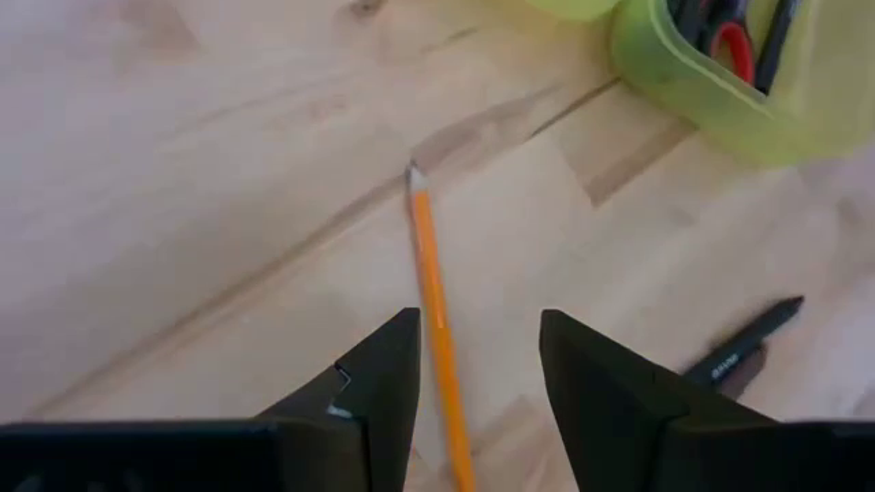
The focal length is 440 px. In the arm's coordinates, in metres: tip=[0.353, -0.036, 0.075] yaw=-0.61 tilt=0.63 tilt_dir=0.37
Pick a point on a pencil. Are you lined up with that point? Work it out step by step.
Pencil: pixel (435, 301)
Spot straight below the gripper: (400, 326)
Error right in the image: about 0.013 m
Error up in the image: about 0.011 m
Image right, in the arm's axes = (cos(yaw), sin(yaw)) = (cos(-0.61), sin(-0.61)) = (0.820, -0.573)
Image up, in the arm's axes = (-sin(yaw), cos(yaw)) = (0.573, 0.820)
Move = error right * image right + error up * image up = 0.013 * (0.820, -0.573) + 0.011 * (0.573, 0.820) = (0.017, 0.002) m
New position = tip + move = (0.353, -0.036) + (0.017, 0.002) = (0.370, -0.034) m
Distance to move = sqrt(0.017^2 + 0.002^2) = 0.017 m
Lined up (within 0.02 m)? 0.017 < 0.02, so yes
